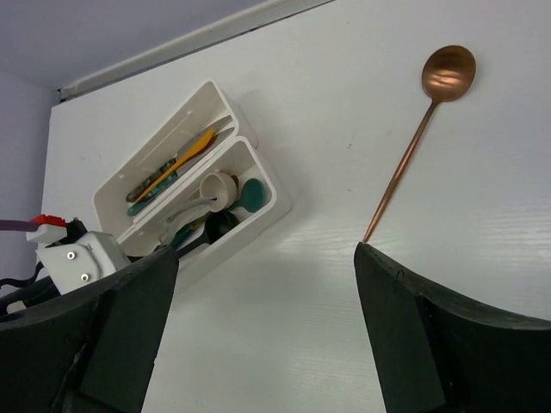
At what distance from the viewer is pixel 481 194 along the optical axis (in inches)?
12.49

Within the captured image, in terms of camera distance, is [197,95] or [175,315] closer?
[197,95]

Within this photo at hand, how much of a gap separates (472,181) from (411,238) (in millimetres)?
78

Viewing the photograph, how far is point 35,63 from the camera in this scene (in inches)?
25.32

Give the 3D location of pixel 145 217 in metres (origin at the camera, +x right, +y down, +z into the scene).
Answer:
(-0.172, 0.011, 0.445)

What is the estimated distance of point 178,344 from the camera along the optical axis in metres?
0.469

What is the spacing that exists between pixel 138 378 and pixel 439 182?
0.318 meters

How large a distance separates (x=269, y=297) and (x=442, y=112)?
0.279 m

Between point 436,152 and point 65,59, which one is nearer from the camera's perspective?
point 436,152

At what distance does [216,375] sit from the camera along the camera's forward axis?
0.433 meters

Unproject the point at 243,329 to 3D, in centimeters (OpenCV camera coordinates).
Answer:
(-4.2, 14.9, 42.2)

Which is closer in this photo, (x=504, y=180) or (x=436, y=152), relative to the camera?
(x=504, y=180)

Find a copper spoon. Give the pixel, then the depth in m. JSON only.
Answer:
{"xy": [408, 154], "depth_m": 0.349}

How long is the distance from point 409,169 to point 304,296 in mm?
180

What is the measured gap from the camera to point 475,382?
0.060 meters

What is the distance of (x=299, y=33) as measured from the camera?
441 mm

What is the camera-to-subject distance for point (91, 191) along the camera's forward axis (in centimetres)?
61.1

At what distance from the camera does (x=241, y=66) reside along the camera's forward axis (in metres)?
0.481
